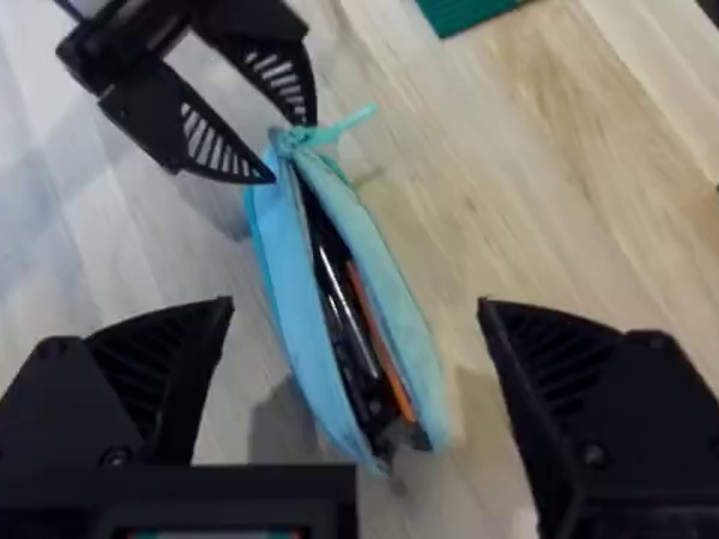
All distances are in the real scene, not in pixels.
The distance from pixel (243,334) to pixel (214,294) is 37 mm.
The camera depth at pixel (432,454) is 371 mm.
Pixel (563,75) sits 446 mm from the camera.
